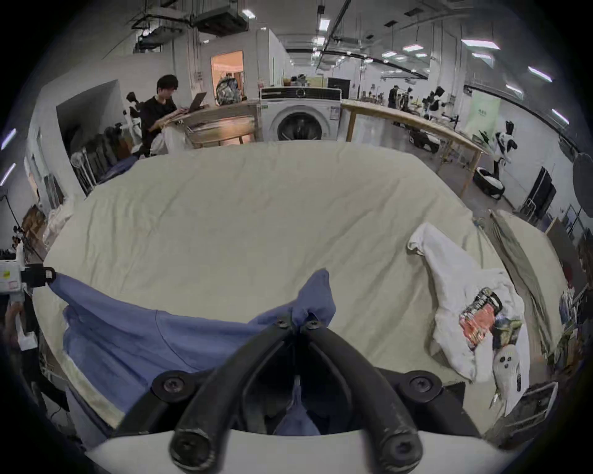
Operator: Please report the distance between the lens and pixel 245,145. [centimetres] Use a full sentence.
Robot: Pixel 245,145 sits 74.0 cm from the camera.
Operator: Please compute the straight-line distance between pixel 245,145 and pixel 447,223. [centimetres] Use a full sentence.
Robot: Between pixel 245,145 and pixel 447,223, the distance is 86.3 cm.
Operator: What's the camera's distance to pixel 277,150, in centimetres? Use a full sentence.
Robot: In this image, the depth of pixel 277,150 is roughly 67.6 cm.
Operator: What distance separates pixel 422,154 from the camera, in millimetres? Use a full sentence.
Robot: The estimated depth of pixel 422,154 from the camera is 2822 mm.
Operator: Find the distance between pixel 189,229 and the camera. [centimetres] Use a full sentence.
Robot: Pixel 189,229 appears at a camera distance of 37.2 cm.
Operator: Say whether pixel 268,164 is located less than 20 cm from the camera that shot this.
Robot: nope
